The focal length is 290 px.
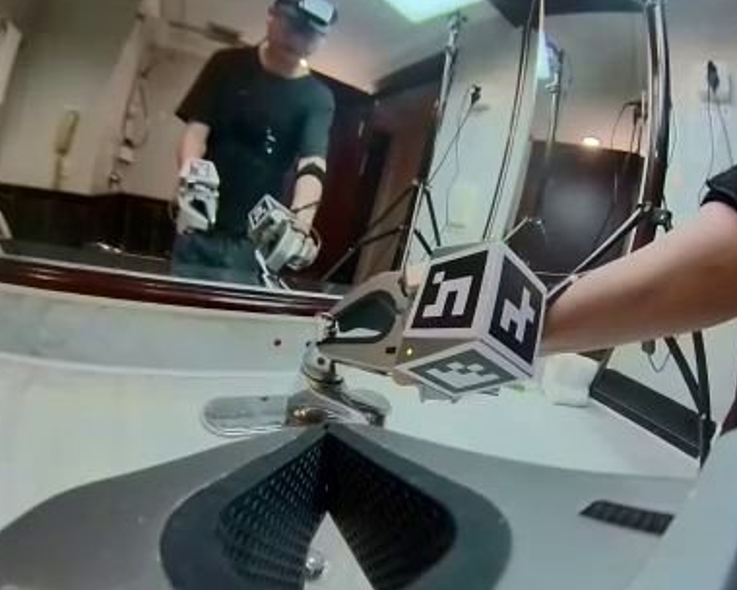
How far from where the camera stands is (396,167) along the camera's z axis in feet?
6.553

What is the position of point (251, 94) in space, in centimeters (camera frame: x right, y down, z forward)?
(-36.6, -65.9, 77.9)

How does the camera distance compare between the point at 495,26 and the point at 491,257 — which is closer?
the point at 491,257

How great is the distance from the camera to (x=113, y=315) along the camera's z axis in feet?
0.898

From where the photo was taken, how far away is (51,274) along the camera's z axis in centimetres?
21.7

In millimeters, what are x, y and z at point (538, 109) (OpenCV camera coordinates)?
(584, -599, 820)

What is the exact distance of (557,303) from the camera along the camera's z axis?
202 millimetres

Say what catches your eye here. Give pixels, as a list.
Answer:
- faucet [295,408]

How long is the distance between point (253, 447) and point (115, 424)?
0.896ft

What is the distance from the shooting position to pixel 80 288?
24.0 centimetres

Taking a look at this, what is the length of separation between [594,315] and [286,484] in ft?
0.717

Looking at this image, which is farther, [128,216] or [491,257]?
[128,216]

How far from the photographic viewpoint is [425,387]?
20.5 centimetres

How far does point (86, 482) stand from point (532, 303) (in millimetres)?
371

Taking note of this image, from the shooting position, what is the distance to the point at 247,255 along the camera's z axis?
0.982 m

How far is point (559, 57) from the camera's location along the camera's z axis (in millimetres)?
744

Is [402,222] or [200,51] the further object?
[200,51]

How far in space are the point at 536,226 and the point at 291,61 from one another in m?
0.970
